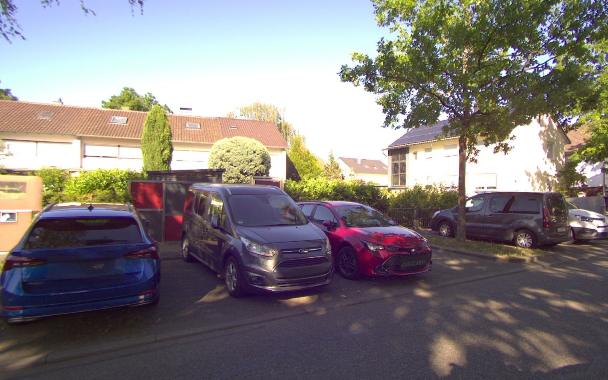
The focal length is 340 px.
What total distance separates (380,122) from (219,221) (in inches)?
344

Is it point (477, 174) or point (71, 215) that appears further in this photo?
point (477, 174)

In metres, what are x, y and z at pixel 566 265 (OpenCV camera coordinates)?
(6.04, 1.68, 8.10)

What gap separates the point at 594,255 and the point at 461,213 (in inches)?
136

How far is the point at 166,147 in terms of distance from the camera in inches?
712

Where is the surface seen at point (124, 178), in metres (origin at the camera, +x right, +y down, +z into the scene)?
(-5.90, -0.36, 11.11)

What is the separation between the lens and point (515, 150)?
26.6 meters

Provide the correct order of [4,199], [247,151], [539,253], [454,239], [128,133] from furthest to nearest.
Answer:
[128,133], [247,151], [454,239], [539,253], [4,199]

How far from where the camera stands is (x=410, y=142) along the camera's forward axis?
108 feet

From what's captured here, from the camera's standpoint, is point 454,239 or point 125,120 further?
point 125,120

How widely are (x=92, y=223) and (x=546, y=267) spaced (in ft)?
31.3

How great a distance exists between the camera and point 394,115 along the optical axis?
12.7 metres

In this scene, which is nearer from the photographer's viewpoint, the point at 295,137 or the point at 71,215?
the point at 71,215

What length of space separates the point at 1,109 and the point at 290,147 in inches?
913

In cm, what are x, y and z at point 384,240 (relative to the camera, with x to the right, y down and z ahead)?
(148, 90, 636)

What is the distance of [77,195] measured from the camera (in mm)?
9234

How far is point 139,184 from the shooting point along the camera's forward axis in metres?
9.82

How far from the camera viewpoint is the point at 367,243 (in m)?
6.50

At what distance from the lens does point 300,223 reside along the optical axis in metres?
6.03

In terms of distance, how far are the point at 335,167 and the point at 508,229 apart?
65.1 ft

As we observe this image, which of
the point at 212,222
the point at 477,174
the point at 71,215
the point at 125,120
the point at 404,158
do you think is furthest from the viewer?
the point at 404,158

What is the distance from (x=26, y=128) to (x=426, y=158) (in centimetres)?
3129

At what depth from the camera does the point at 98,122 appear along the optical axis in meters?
24.8
